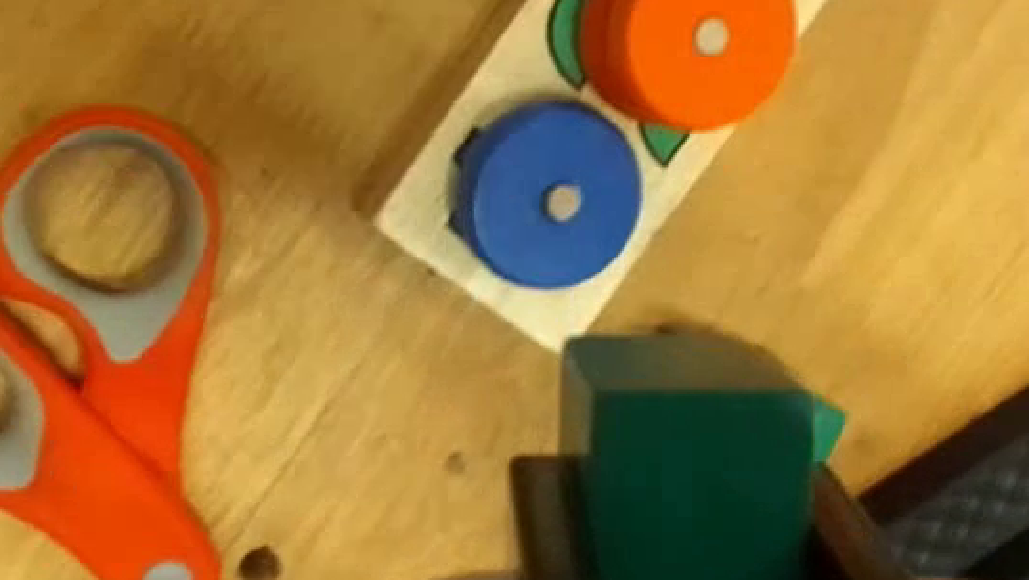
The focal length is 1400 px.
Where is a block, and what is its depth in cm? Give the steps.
Pixel: (695, 519)
Edges: (584, 509), (806, 509)
Apparent span = 806 - 584 = 222 px
Physical span: about 2.4 cm
Distance from the camera = focal length * physical span / apparent span = 1400 * 2.4 / 222 = 15.1 cm
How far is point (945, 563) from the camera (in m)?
0.346
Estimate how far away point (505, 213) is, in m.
0.272
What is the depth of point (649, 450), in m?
0.153
